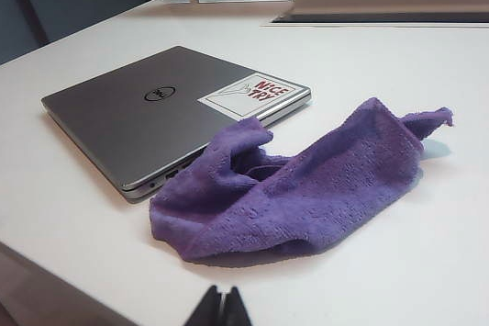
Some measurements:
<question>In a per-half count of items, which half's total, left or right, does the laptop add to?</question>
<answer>left</answer>
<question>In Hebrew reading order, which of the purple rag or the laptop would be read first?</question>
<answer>the purple rag</answer>
